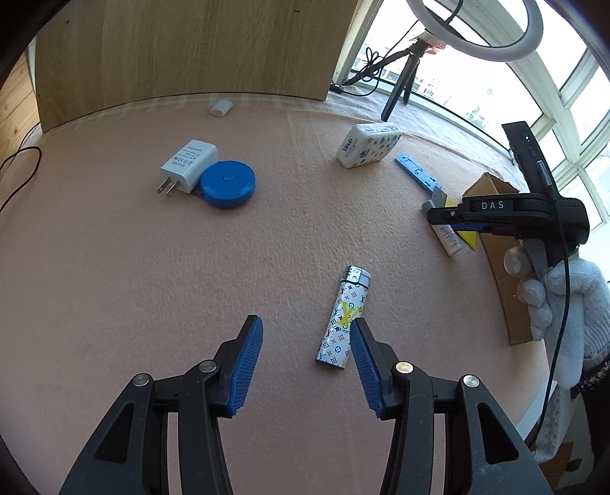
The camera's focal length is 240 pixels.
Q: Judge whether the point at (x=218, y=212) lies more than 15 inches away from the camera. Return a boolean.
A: False
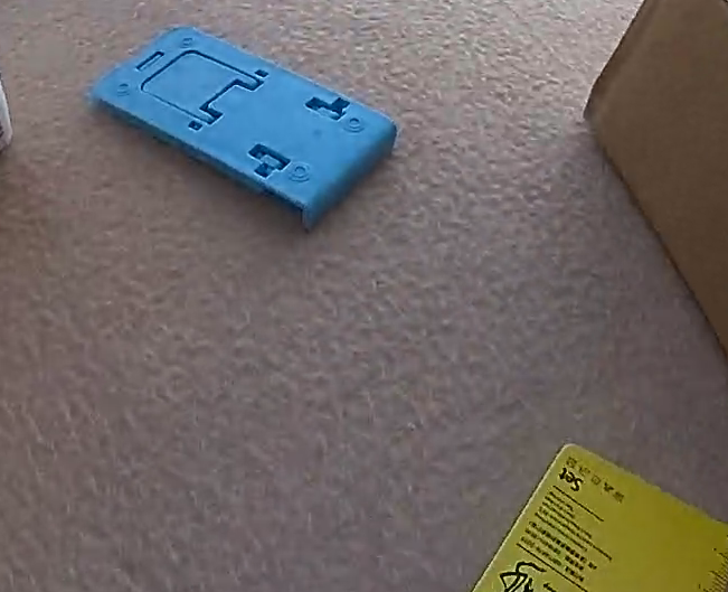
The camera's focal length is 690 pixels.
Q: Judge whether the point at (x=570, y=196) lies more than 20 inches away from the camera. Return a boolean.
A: False
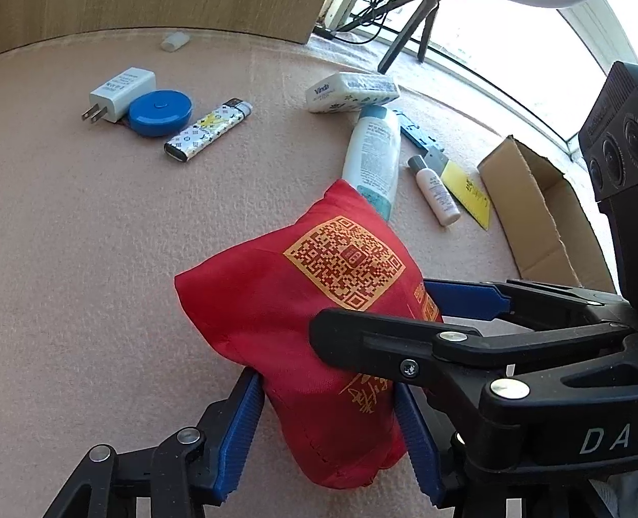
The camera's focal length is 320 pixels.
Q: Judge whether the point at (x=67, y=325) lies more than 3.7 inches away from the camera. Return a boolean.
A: True
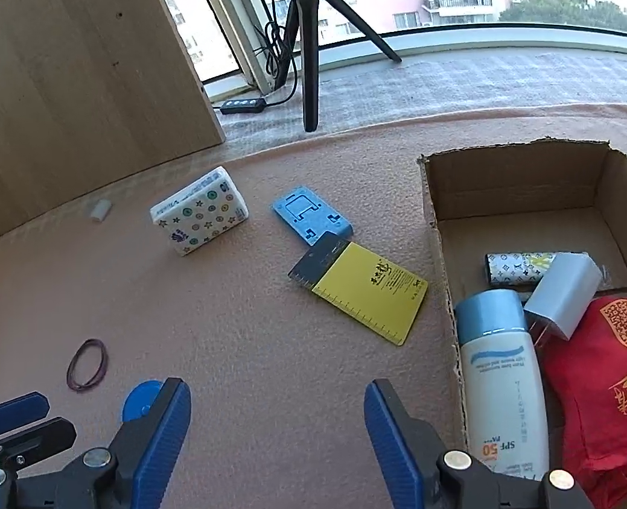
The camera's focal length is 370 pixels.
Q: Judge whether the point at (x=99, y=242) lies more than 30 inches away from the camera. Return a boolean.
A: False
